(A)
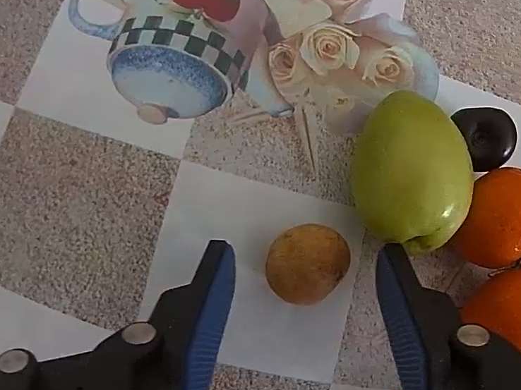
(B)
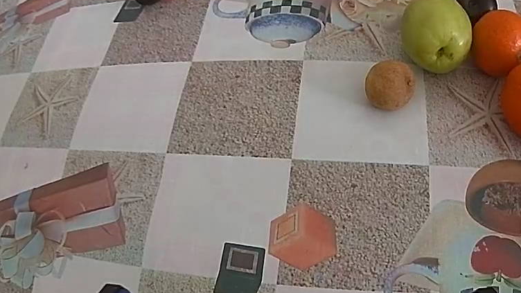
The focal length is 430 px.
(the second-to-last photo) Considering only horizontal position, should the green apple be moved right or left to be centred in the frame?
left
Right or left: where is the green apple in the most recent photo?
right
